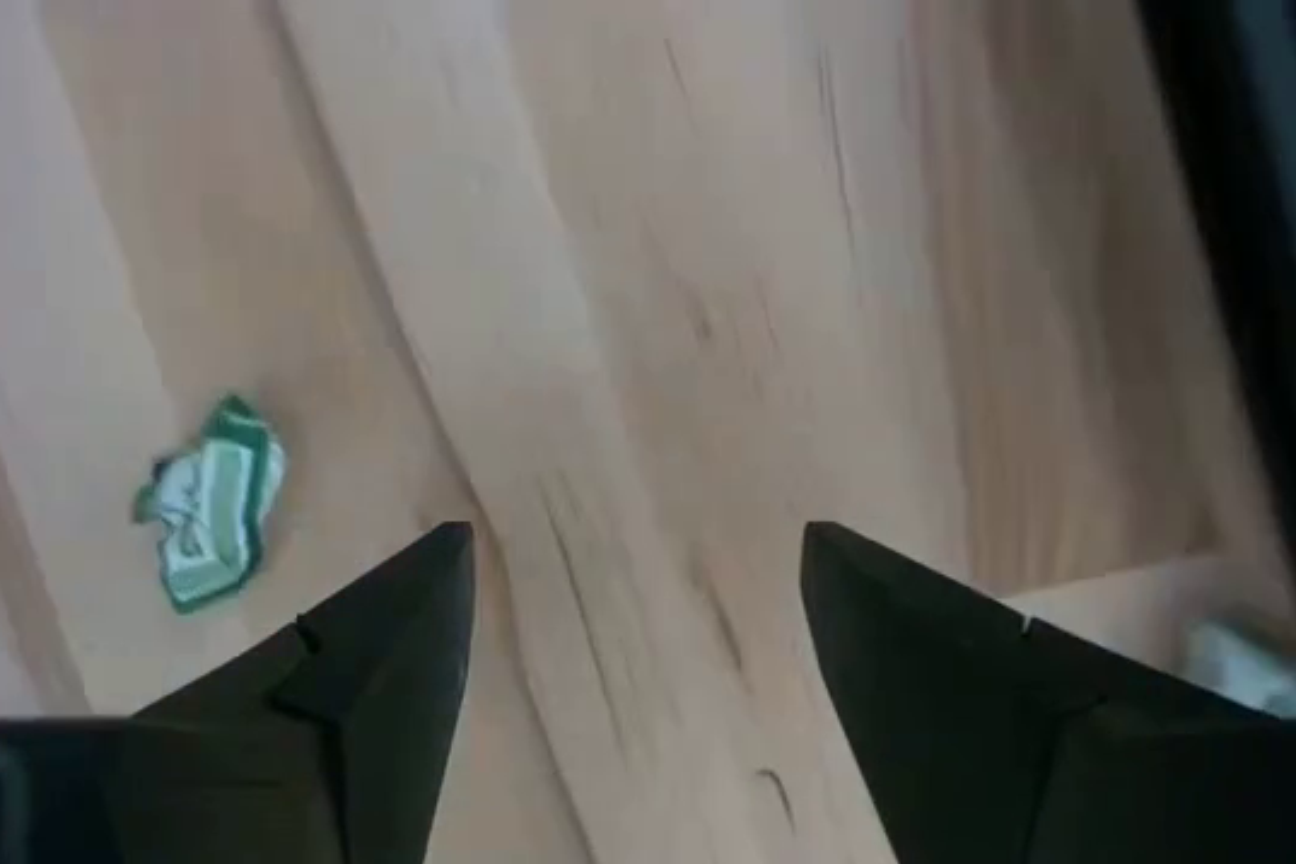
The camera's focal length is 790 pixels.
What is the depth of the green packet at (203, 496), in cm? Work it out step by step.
Actual size ≈ 2.6 cm
Edges: (167, 459), (262, 558)
Size in the image = √((262 - 167)² + (558 - 459)²) = 137 px
Depth = focal length · actual size / size in the image = 790 · 2.6 / 137 = 15.0 cm
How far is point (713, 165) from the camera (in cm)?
13.5
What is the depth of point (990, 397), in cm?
13.2
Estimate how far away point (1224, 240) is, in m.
0.123
